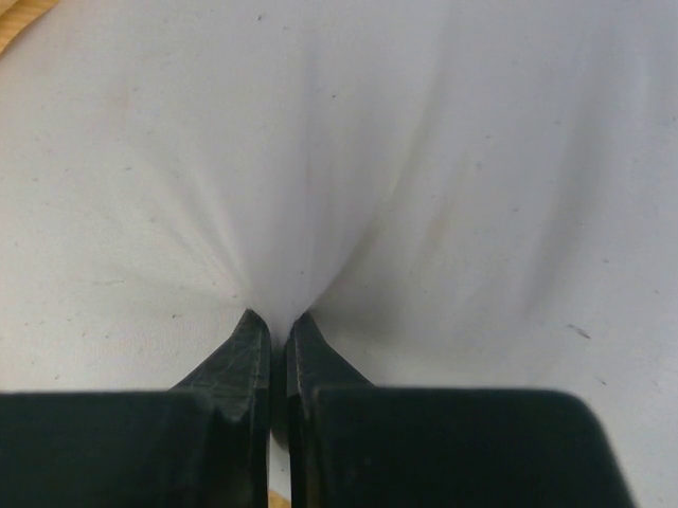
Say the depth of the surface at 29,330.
15 cm
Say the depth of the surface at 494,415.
3 cm
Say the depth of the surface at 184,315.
15 cm
